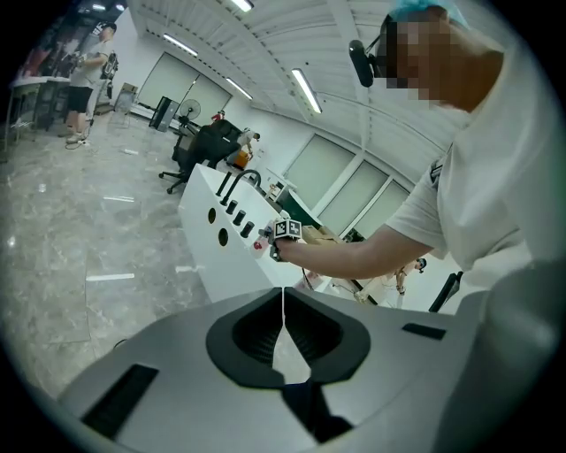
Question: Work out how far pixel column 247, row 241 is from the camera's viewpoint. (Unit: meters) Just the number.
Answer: 0.68

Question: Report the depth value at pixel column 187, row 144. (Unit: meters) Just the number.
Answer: 1.31

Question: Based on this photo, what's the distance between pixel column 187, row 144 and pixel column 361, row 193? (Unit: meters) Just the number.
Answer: 3.59

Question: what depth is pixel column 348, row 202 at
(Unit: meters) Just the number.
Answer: 3.19

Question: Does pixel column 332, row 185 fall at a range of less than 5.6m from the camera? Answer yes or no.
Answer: Yes.

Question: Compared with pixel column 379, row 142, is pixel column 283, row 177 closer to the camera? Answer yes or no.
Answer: No.

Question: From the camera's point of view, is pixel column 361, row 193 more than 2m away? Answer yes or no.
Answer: Yes.

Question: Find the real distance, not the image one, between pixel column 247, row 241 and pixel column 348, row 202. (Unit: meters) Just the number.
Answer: 3.20

